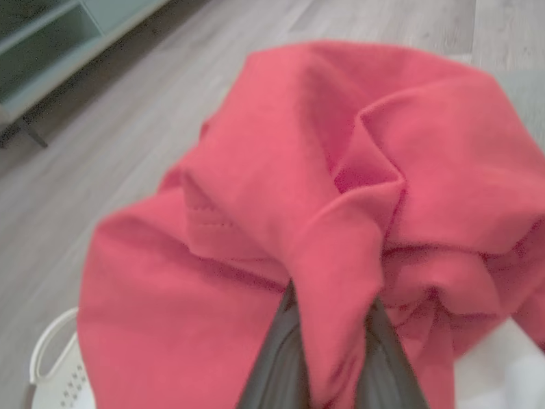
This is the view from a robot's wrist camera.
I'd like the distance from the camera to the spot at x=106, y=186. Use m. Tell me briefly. The estimated depth of the spot at x=106, y=186 from the camera is 1.101 meters.
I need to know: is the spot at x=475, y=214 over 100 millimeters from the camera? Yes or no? No
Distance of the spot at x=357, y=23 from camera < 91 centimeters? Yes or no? No
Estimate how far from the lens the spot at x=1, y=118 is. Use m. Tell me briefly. The range from the camera to the spot at x=1, y=118 is 1.325 meters.
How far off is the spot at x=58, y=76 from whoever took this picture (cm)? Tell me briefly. Along the camera's viewing axis, the spot at x=58, y=76 is 145.7 centimeters out.
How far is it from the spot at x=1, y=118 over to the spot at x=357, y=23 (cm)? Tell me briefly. The distance of the spot at x=1, y=118 from the spot at x=357, y=23 is about 132.1 centimeters.
